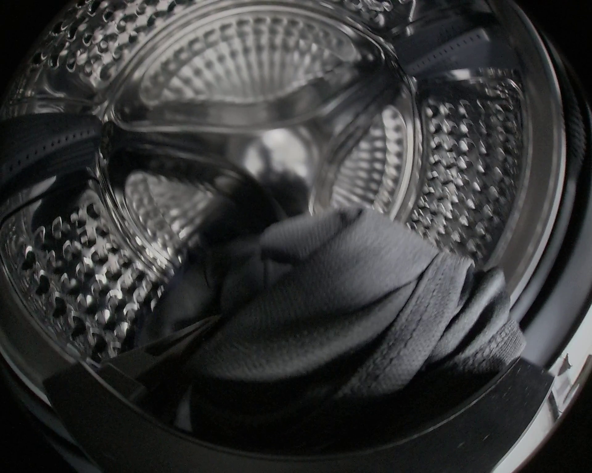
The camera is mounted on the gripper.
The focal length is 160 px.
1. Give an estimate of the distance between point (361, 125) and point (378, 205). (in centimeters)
As the crow flies, point (361, 125) to point (378, 205) is 15.0 cm.
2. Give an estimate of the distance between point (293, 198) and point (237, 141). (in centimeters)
As the crow flies, point (293, 198) to point (237, 141) is 9.3 cm.
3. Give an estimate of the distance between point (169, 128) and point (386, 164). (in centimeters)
As the crow flies, point (169, 128) to point (386, 164) is 32.6 cm.
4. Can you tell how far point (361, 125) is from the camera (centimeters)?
From the viewpoint of this photo, point (361, 125) is 18.0 cm away.
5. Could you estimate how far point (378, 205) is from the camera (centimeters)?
Point (378, 205) appears at a camera distance of 27.8 cm.
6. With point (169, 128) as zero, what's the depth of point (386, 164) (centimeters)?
Subtracting the depth of point (169, 128) from that of point (386, 164) gives 10.7 cm.
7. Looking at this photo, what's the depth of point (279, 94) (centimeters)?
Point (279, 94) is at a depth of 13.6 cm.
